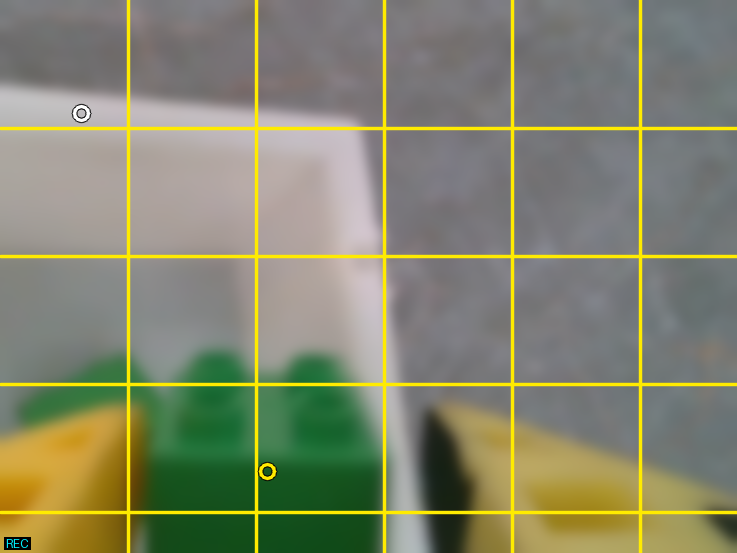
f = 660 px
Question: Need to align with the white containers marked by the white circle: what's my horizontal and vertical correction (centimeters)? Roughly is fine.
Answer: 4 centimetres to the left, 3 centimetres up

